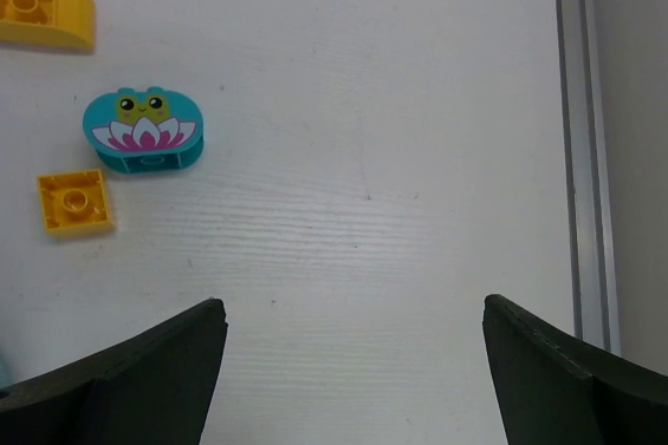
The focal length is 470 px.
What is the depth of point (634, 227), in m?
0.427
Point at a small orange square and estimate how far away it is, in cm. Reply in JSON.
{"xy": [72, 196], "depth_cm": 25.9}
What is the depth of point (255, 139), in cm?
31.5
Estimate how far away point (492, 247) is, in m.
0.363
